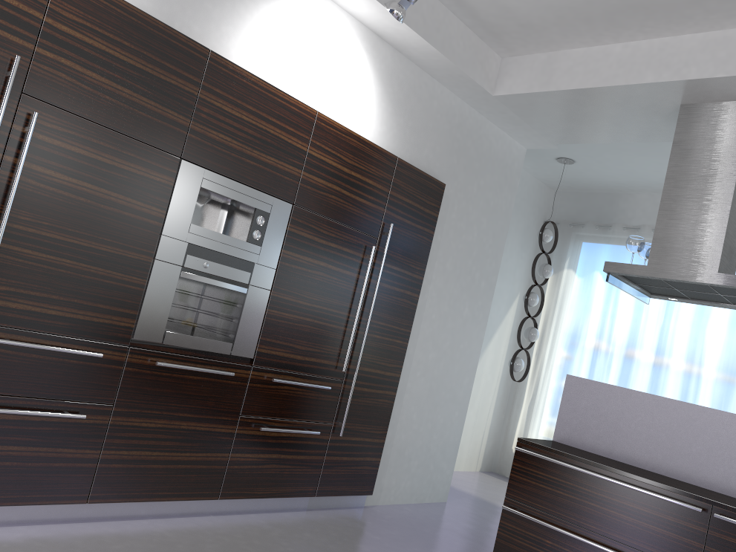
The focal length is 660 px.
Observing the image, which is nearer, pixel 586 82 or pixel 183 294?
pixel 183 294

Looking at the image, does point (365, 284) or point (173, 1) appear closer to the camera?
point (173, 1)

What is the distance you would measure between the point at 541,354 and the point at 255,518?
465 centimetres

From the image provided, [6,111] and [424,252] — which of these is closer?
[6,111]

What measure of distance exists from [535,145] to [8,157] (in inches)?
170

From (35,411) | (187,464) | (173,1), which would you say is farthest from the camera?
(187,464)

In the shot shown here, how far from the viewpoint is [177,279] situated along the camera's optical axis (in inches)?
137

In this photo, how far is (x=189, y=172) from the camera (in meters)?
3.46

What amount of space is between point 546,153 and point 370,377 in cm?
347

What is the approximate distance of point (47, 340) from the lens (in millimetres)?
3027

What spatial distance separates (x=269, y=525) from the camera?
155 inches

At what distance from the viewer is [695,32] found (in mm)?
4031

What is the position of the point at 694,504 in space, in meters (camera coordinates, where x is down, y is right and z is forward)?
(1.15, 1.63, 3.31)

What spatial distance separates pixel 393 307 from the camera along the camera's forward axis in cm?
478

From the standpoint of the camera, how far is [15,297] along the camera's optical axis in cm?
290

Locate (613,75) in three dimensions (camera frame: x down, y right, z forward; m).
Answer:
(-1.32, 1.62, 4.34)

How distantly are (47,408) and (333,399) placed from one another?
188 cm

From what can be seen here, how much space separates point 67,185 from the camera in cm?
301

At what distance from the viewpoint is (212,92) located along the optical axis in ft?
11.5

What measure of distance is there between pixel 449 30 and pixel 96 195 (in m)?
2.64

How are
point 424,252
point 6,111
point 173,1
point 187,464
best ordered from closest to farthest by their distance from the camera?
point 6,111
point 173,1
point 187,464
point 424,252

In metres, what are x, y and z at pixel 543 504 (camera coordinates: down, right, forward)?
(1.32, 1.01, 3.81)

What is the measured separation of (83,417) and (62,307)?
1.77 feet
